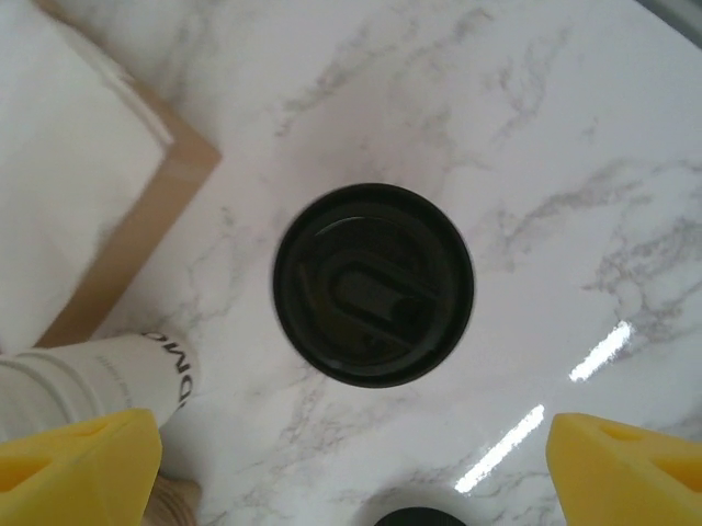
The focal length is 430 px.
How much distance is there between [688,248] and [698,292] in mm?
27

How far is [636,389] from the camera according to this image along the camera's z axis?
0.270m

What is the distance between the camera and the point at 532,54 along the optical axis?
26.8 centimetres

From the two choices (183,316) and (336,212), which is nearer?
(336,212)

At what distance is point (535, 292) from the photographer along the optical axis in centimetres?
27.8

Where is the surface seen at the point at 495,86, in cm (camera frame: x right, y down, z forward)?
(9.2, -11.5, 27.4)

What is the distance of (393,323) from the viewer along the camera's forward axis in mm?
173

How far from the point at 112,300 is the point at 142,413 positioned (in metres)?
0.282

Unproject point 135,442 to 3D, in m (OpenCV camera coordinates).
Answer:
(-0.042, 0.035, 0.084)

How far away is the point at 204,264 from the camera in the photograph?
323 millimetres

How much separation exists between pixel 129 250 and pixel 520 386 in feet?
0.927

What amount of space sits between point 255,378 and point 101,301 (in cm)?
12.8

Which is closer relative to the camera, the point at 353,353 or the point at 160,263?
the point at 353,353

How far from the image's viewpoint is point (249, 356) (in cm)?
32.1

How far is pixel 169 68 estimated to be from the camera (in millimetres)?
317

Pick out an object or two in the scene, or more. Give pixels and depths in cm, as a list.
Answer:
- black lid (373, 285): 17.3 cm

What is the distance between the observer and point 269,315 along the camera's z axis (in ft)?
1.035

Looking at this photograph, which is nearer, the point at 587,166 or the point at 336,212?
the point at 336,212
